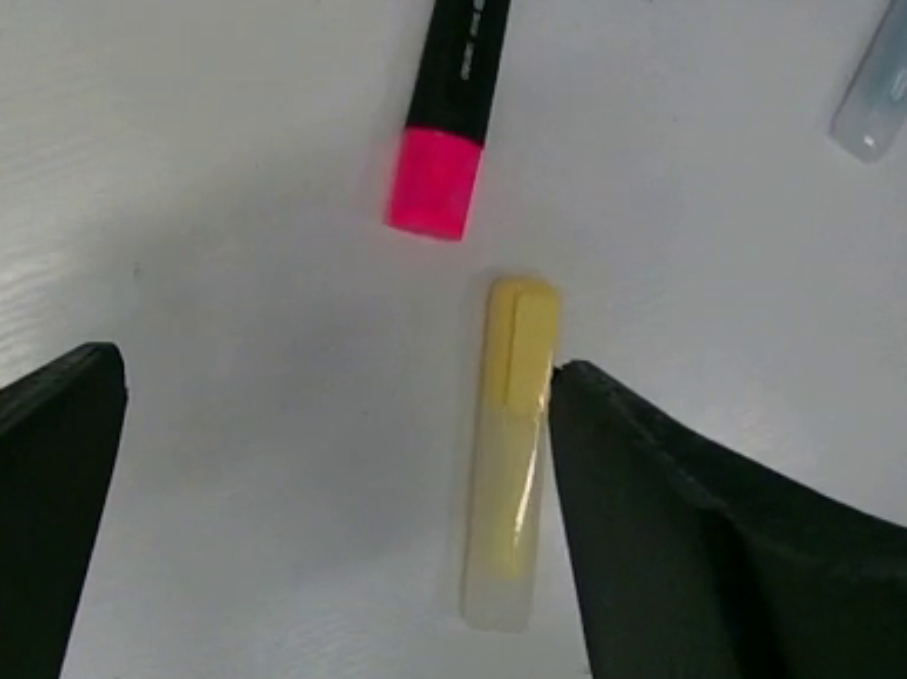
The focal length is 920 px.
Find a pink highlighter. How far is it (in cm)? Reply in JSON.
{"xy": [451, 83], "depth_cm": 30.2}
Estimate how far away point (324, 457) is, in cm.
30.2
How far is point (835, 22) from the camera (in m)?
0.36
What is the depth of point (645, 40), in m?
0.34
